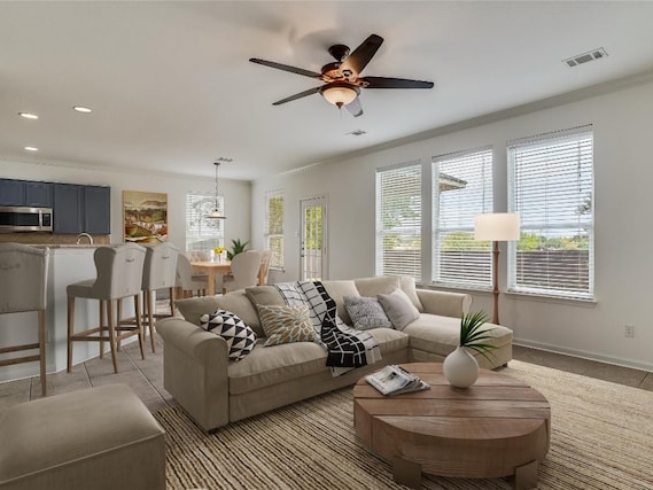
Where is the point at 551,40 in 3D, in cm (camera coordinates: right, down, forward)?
(171, -155, 278)

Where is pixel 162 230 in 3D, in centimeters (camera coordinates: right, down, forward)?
(-344, -31, 803)

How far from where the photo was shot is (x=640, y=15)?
8.06ft

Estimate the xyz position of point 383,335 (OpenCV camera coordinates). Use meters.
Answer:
(0.50, 0.78, 3.20)

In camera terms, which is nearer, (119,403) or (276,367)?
(119,403)

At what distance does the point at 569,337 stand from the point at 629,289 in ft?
2.46

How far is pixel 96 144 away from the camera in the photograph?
5.76 meters

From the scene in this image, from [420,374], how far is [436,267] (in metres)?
2.89

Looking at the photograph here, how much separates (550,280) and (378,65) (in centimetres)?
289

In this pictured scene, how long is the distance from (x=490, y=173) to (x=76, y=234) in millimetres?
7060

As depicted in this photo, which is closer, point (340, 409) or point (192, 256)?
point (340, 409)

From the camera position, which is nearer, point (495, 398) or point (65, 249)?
point (495, 398)

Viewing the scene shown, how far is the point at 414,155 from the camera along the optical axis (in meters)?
5.34

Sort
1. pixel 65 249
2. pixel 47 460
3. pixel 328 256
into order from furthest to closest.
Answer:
pixel 328 256 → pixel 65 249 → pixel 47 460

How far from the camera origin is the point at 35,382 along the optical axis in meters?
3.28

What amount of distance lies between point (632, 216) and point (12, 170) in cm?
889

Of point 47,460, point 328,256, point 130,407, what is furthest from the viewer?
point 328,256

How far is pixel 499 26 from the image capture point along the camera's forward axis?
2615 mm

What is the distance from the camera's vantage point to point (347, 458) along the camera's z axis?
2.05 meters

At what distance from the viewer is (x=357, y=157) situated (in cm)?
626

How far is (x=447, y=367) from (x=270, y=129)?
3.93 meters

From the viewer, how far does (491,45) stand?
9.38ft

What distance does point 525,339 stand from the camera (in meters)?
4.21
